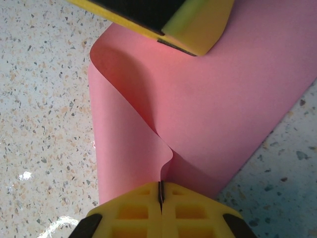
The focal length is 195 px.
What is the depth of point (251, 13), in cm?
8.4
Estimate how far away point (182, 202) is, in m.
0.071
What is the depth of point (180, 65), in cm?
9.4
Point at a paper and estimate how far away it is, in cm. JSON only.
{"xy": [233, 94], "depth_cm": 8.5}
